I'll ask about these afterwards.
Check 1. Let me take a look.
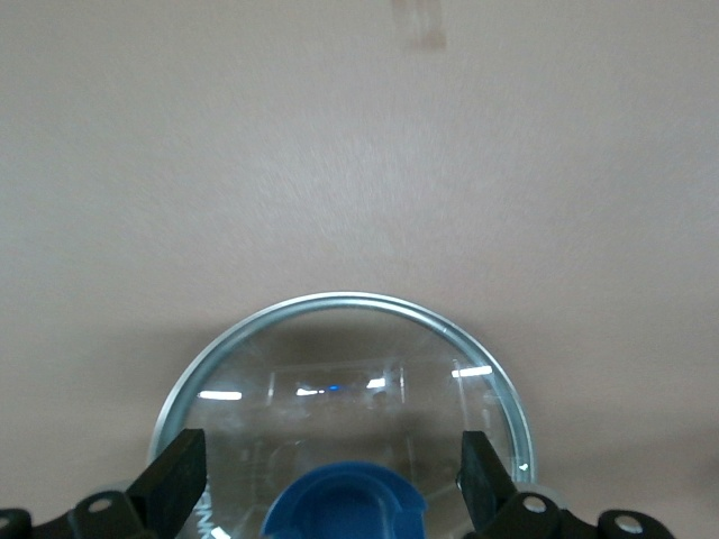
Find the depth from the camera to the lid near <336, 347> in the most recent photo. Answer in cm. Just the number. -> 19.4
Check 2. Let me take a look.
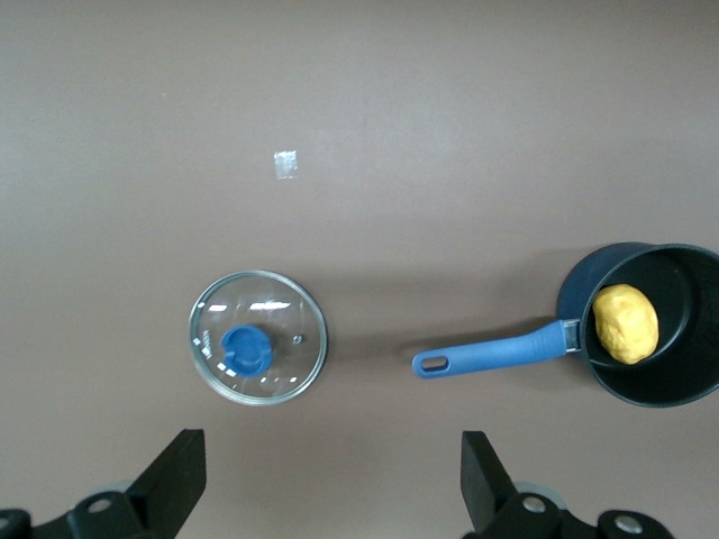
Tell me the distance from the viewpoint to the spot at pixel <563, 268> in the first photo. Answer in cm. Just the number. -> 20.1
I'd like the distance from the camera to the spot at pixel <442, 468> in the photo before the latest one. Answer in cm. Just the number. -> 19.7
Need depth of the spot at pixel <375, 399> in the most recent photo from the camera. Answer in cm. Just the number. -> 54.5
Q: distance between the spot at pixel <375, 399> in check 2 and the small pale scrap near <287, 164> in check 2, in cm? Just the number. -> 30.4
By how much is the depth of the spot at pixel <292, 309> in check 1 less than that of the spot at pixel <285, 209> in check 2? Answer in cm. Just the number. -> 31.8
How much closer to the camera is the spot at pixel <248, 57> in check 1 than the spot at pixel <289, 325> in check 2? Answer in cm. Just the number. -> 34.2
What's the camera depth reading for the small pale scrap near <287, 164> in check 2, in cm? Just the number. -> 50.1
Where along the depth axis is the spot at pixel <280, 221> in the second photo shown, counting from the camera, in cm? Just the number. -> 51.3
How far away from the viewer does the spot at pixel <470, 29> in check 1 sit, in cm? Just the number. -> 19.6
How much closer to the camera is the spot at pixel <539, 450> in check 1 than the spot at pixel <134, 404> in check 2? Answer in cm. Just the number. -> 36.1
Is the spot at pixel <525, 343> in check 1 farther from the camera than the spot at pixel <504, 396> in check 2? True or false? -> false
